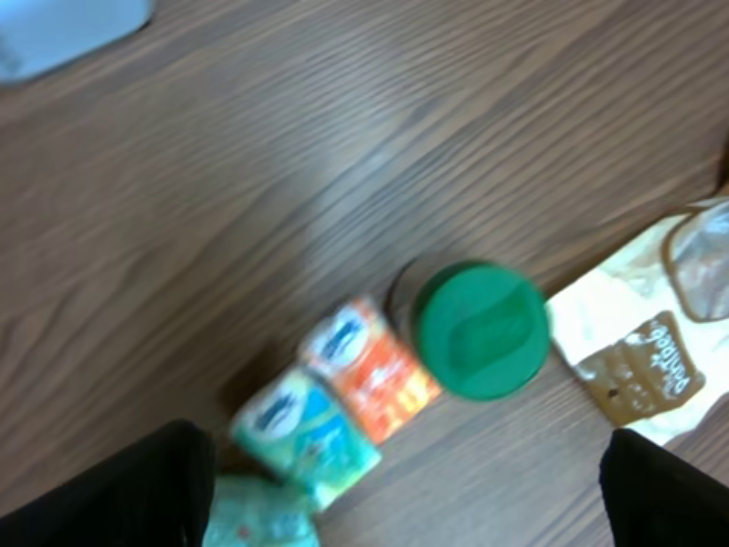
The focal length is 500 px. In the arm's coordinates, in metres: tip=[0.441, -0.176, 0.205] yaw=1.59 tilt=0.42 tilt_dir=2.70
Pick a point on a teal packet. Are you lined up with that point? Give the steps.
Teal packet: pixel (296, 430)
Going straight down, the gripper lands at: (337, 306)
Error right in the image ≈ -0.023 m
Error up in the image ≈ -0.069 m
Image right, in the arm's axes = (cos(yaw), sin(yaw)) = (cos(1.59), sin(1.59)) = (-0.019, 1.000)
Image up, in the arm's axes = (-sin(yaw), cos(yaw)) = (-1.000, -0.019)
Move = error right × image right + error up × image up = -0.023 × (-0.019, 1.000) + (-0.069) × (-1.000, -0.019) = (0.069, -0.022) m
Target = tip + move = (0.441, -0.176) + (0.069, -0.022) = (0.510, -0.198) m
Distance to move = √(0.069² + (-0.022)²) = 0.072 m
Lined up (within 0.02 m)? 0.072 ≥ 0.02, so no
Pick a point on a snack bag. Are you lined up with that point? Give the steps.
Snack bag: pixel (353, 350)
Going straight down, the gripper lands at: (337, 306)
Error right in the image ≈ 0.009 m
Error up in the image ≈ -0.024 m
Image right, in the arm's axes = (cos(yaw), sin(yaw)) = (cos(1.59), sin(1.59)) = (-0.019, 1.000)
Image up, in the arm's axes = (-sin(yaw), cos(yaw)) = (-1.000, -0.019)
Move = error right × image right + error up × image up = 0.009 × (-0.019, 1.000) + (-0.024) × (-1.000, -0.019) = (0.024, 0.009) m
Target = tip + move = (0.441, -0.176) + (0.024, 0.009) = (0.465, -0.167) m
Distance to move = √(0.024² + 0.009²) = 0.026 m
Lined up (within 0.02 m)? 0.026 ≥ 0.02, so no
